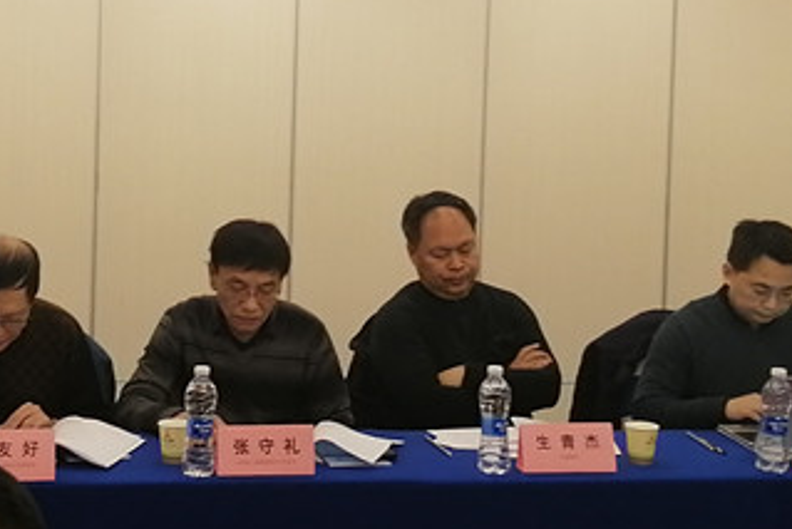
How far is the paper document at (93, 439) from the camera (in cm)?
351.2
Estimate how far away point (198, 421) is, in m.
3.29
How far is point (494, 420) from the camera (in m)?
3.45
